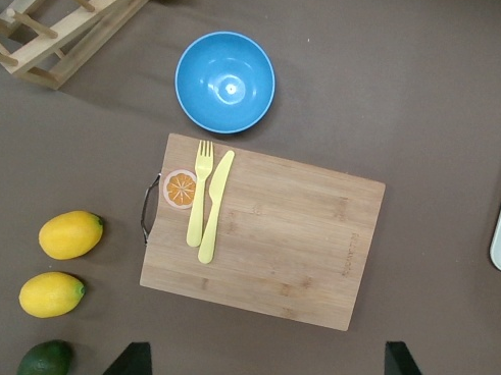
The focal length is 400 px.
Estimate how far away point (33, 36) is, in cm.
57.0
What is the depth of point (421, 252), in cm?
61.8
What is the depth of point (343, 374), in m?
0.634
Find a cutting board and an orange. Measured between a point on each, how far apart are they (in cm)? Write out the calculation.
Cutting board: at (296, 221), depth ≈ 59.3 cm
Orange: at (181, 180), depth ≈ 58.0 cm
Gap across the image ≈ 18.0 cm
Depth gap = 59.3 − 58.0 = 1.3 cm
Distance = √(gap across the image² + depth gap²) = √(18.0² + 1.3²) = 18.0 cm
